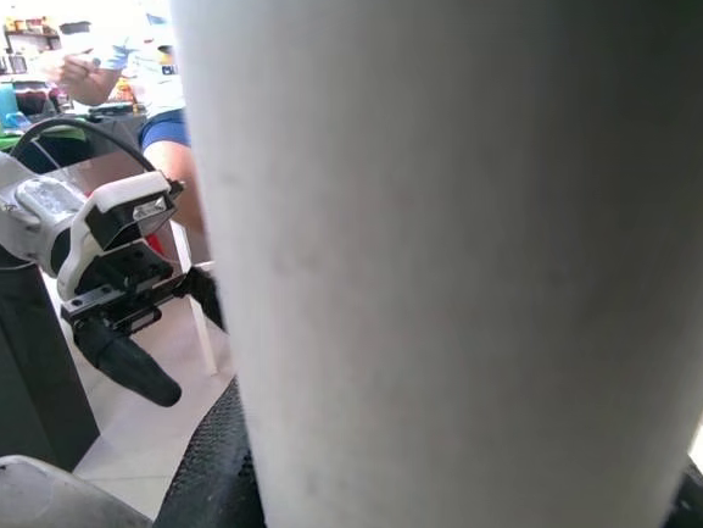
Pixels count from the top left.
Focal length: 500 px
- depth of the spot at pixel (563, 315): 4.7 cm
- farther item, the spot at pixel (65, 316) vs the spot at pixel (481, 28): the spot at pixel (65, 316)
- the spot at pixel (660, 349) depth estimate: 4.9 cm
- sensor-to-spot at pixel (60, 281) distance: 31.5 cm
- the spot at pixel (161, 279) depth value: 34.1 cm
- distance camera to the spot at pixel (211, 212): 5.8 cm
- the spot at pixel (563, 315)–the spot at pixel (60, 281) distance: 33.7 cm
